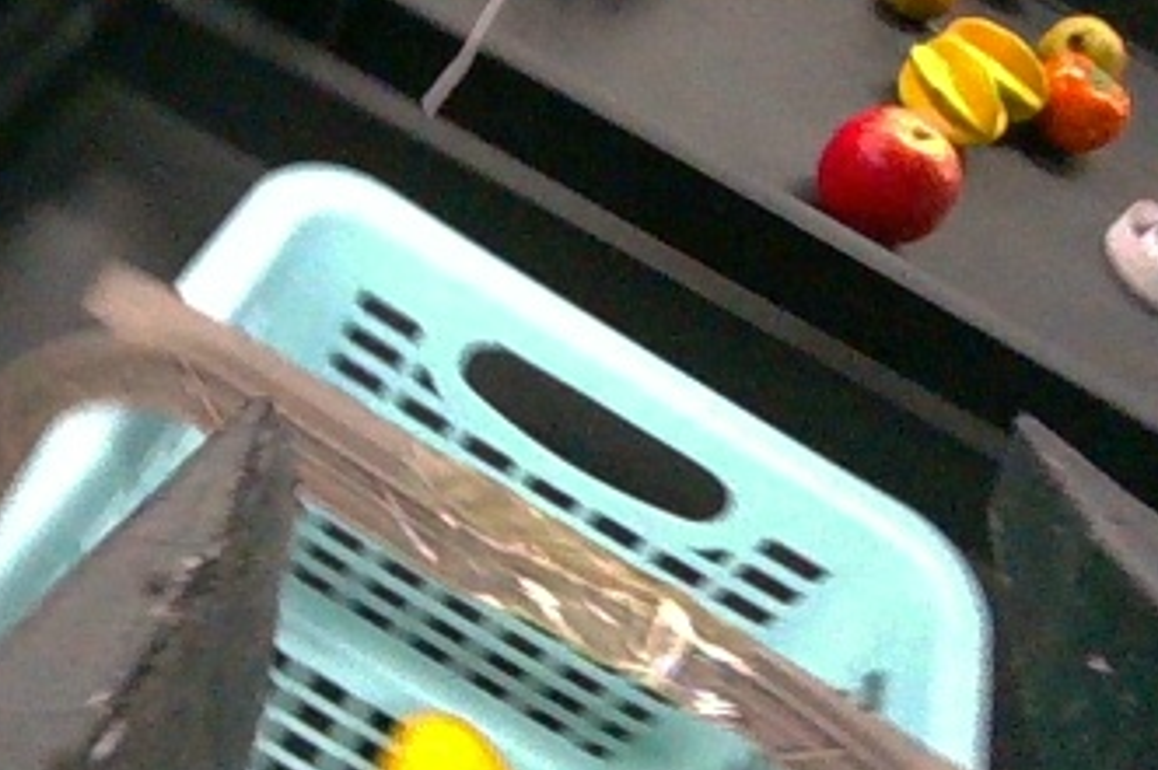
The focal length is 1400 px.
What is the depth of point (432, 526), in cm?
25.5
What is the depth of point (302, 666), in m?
0.564
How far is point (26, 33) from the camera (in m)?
0.673
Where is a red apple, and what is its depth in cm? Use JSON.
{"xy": [890, 180], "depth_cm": 97.0}
